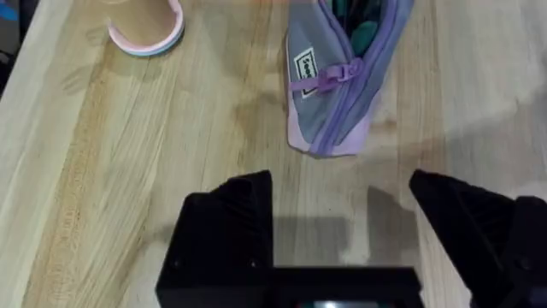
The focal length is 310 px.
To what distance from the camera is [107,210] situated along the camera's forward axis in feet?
0.942

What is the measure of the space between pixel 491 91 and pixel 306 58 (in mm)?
201

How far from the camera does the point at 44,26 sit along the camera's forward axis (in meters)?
0.349

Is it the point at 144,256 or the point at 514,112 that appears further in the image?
the point at 514,112

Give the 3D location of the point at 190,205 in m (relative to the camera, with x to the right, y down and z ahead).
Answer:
(-0.040, 0.024, 0.152)

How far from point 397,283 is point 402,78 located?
269mm

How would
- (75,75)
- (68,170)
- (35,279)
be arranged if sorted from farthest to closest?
(75,75)
(68,170)
(35,279)

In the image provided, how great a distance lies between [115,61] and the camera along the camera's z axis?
0.334m

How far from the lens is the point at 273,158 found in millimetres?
299

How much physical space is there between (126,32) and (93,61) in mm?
60

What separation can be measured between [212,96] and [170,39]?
0.241ft

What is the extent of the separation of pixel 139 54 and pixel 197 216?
0.797 feet

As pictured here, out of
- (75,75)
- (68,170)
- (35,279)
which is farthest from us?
(75,75)

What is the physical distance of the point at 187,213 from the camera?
14.8 centimetres

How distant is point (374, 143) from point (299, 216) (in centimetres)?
10.2

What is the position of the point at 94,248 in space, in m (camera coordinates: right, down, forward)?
(-0.157, 0.081, 0.277)

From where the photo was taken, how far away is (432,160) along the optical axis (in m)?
0.295

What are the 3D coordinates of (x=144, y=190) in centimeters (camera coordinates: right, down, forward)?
(-11.9, 3.1, 29.2)

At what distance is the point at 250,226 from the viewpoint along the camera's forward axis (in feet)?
0.489

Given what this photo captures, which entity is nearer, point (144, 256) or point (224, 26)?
point (144, 256)

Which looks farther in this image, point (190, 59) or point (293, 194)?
point (190, 59)

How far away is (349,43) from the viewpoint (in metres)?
0.227

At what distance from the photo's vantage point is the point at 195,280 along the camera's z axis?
116 millimetres
